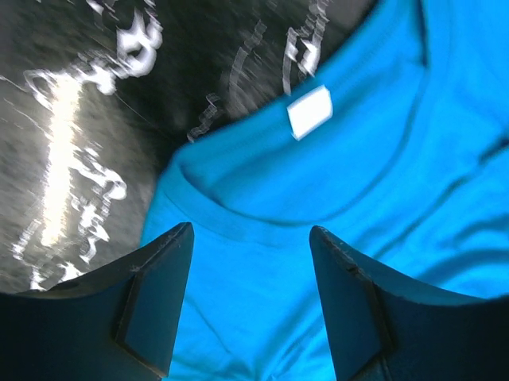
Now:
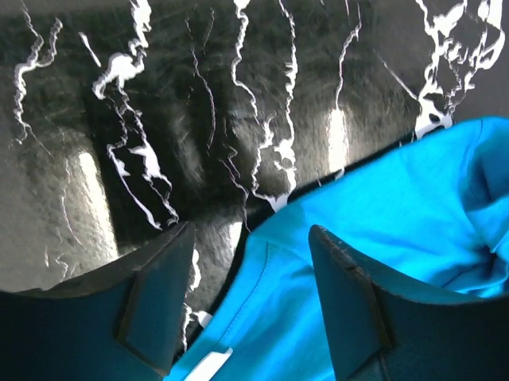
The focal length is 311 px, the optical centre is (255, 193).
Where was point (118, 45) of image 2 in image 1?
out of view
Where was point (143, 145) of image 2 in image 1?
[313, 43]
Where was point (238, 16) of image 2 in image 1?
out of view
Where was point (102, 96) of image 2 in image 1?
out of view
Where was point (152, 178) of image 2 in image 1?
[305, 71]
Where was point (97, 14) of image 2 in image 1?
out of view
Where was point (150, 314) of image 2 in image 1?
on the gripper
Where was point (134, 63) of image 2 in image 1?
out of view
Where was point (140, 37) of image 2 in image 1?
out of view
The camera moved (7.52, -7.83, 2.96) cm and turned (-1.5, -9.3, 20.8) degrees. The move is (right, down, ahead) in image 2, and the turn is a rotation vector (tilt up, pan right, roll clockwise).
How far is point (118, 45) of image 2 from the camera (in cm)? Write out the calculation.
In image 1: out of view, so can't triangulate
Estimated depth ≈ 12.0 cm
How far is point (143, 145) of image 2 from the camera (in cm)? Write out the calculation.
In image 1: (313, 43)
Lens distortion: small
With the camera's turn undone = (313, 43) rotated by (1.5, 9.3, -20.8) degrees = (305, 8)
Parallax in x = 305 − 143 = 162 px
Pixels from centre = 305 − 255 = 50 px
Depth = (focal length × move right − pixels from centre × move ahead) ÷ parallax = (311 × 7.52 − 50 × 2.96) ÷ 162 = (2338.72 − 148) ÷ 162 = 2190.72 ÷ 162 = 13.5 cm
